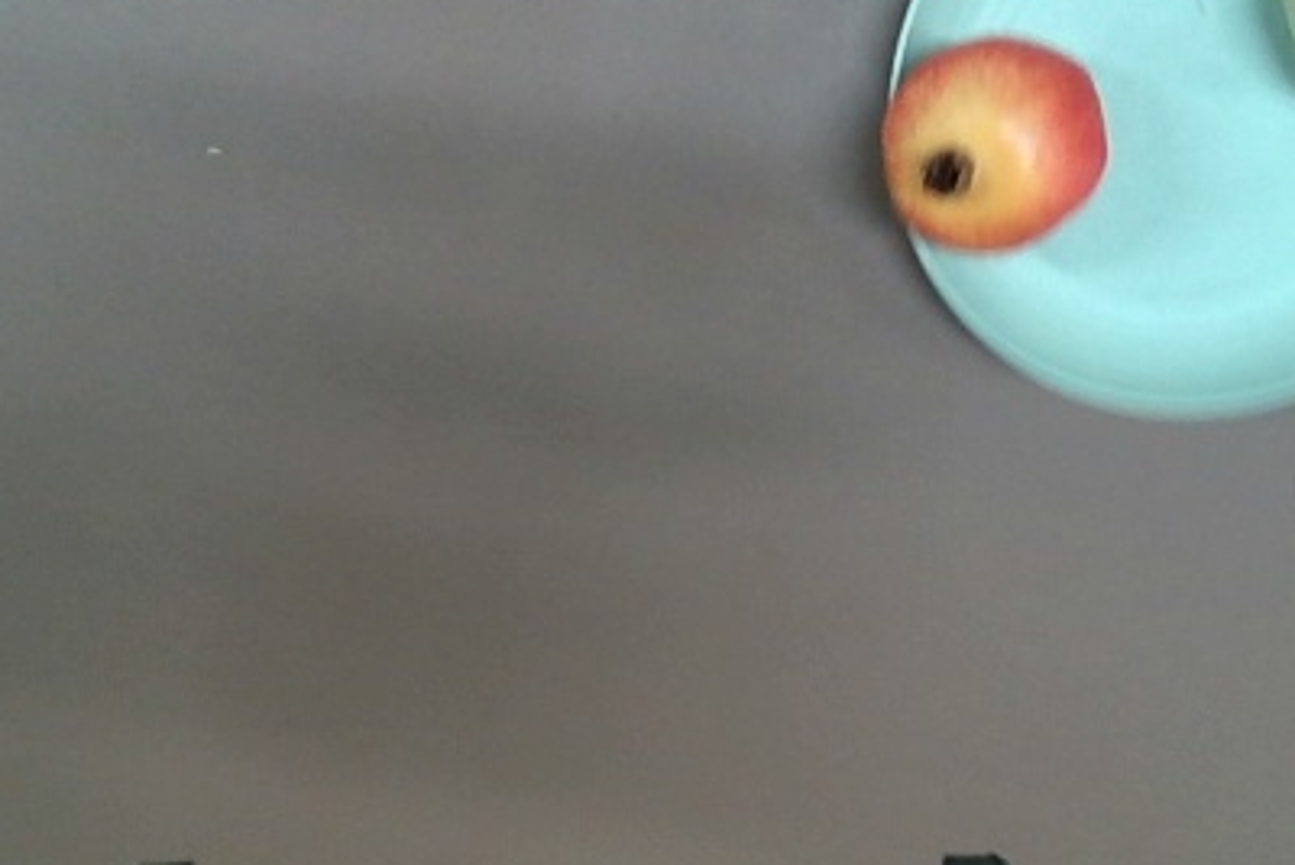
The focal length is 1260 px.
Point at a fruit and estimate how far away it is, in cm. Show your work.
Location: (995, 127)
Opposite edges: (882, 142), (1105, 142)
Apparent size = 1105 - 882 = 223 px
Physical size ≈ 7.6 cm
Distance from the camera = focal length · physical size / apparent size = 1260 · 7.6 / 223 = 42.9 cm
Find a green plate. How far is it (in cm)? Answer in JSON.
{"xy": [1277, 231], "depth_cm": 47.1}
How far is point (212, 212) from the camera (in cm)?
54.1
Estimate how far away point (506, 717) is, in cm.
58.7
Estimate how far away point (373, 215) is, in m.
0.53
